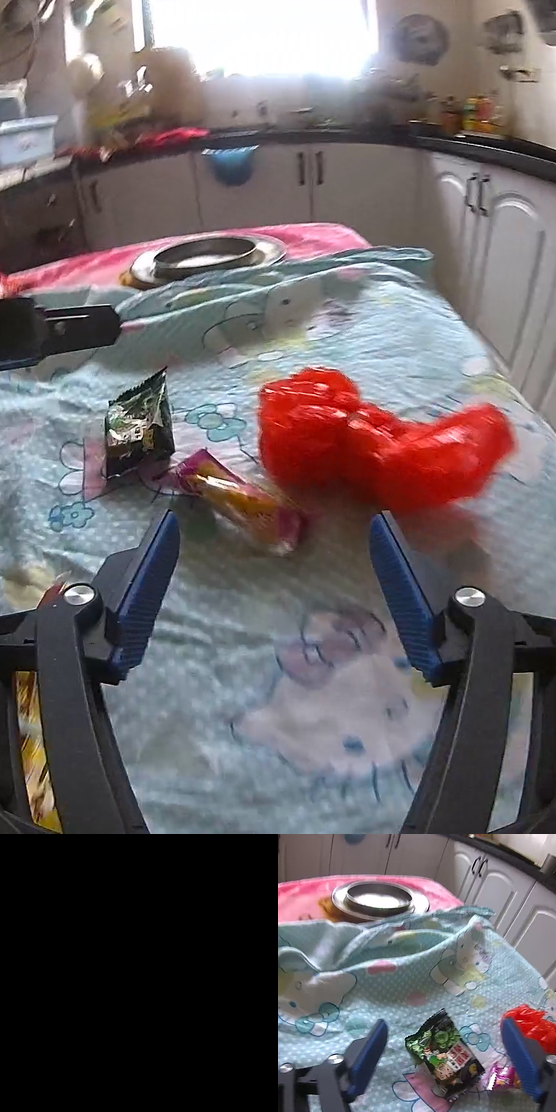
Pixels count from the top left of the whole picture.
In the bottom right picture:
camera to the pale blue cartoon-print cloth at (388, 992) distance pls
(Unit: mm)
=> around 201 mm
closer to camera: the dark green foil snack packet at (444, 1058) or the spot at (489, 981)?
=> the dark green foil snack packet at (444, 1058)
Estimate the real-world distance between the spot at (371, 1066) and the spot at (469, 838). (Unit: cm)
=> around 134.4 cm
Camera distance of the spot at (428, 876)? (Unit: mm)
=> around 1351 mm
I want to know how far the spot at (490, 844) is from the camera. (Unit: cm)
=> around 87.5 cm
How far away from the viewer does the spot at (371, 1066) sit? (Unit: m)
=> around 0.083 m
